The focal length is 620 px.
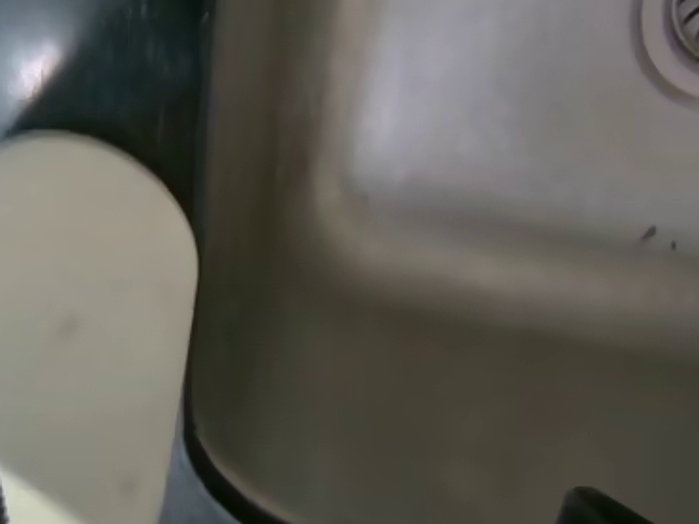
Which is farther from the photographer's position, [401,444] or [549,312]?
[549,312]

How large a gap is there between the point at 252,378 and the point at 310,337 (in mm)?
66

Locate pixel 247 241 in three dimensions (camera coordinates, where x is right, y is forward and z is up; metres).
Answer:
(-0.044, 0.261, 0.009)

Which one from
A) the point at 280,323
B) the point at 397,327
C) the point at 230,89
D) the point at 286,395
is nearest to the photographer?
the point at 230,89

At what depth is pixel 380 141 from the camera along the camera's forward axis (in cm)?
32.5

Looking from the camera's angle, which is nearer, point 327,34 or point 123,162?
point 123,162

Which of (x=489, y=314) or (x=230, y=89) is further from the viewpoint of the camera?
(x=489, y=314)

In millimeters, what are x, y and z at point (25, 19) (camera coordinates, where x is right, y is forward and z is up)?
(-63, 115, 47)

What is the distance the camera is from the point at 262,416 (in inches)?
9.80

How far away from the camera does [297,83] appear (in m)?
0.293

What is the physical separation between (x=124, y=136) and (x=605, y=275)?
1.009ft

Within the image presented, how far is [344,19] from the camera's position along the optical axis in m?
0.289

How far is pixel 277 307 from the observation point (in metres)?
0.306

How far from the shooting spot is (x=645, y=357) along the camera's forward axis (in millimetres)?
377

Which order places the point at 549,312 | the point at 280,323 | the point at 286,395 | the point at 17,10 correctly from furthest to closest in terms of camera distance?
1. the point at 549,312
2. the point at 280,323
3. the point at 286,395
4. the point at 17,10

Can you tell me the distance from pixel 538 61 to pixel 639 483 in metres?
0.213

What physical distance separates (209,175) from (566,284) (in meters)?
0.277

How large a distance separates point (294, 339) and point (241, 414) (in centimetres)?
7.8

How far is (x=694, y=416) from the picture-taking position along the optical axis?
0.362m

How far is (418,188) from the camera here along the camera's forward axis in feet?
1.117

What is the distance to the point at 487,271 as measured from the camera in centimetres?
35.8

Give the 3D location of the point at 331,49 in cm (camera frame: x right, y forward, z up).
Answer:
(-0.9, 29.5, 9.9)

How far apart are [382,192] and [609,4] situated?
0.134m
